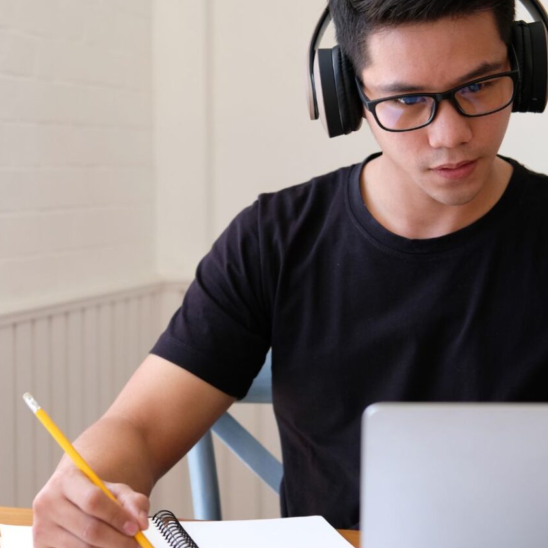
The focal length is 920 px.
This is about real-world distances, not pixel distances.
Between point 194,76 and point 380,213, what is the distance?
1.37m

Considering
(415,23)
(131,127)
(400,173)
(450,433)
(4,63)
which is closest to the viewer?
(450,433)

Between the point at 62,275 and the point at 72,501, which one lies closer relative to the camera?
the point at 72,501

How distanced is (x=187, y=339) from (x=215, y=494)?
0.87ft

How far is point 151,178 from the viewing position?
8.88ft

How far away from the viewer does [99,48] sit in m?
2.44

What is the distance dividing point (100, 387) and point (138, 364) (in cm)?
16

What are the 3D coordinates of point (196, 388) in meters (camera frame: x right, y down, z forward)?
(-0.12, 0.17, 1.37)

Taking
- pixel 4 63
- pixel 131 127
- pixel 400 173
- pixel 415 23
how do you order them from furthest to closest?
pixel 131 127
pixel 4 63
pixel 400 173
pixel 415 23

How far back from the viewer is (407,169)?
4.10 ft

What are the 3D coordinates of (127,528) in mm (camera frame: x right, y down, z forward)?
(-148, 256, 932)

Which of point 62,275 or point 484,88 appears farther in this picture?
point 62,275

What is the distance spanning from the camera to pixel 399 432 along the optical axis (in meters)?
0.62

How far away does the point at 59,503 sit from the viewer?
0.96 m

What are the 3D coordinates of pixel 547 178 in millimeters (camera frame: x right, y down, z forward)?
(418, -146, 1414)

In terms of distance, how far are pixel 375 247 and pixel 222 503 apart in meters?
1.59

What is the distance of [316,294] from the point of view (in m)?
1.41

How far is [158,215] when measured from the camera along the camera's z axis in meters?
2.73

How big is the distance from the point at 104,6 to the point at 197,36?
0.29m

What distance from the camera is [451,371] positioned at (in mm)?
1333

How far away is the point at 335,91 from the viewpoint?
1.32 meters

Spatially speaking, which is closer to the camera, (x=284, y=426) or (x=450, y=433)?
(x=450, y=433)

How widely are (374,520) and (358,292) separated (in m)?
0.76
